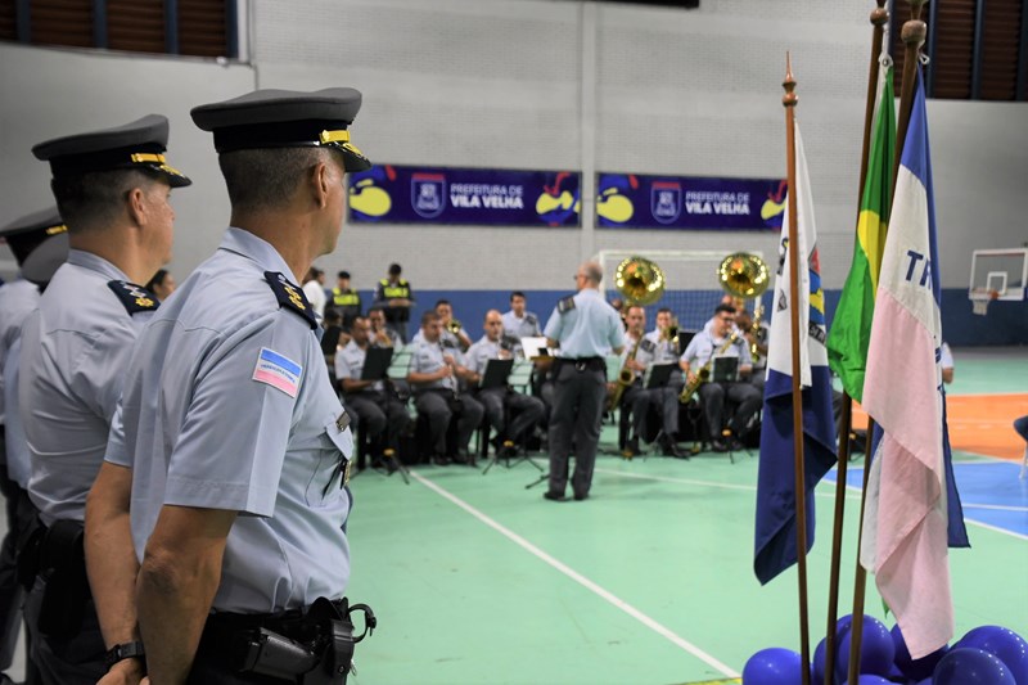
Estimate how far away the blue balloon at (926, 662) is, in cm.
389.8
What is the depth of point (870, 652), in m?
3.785
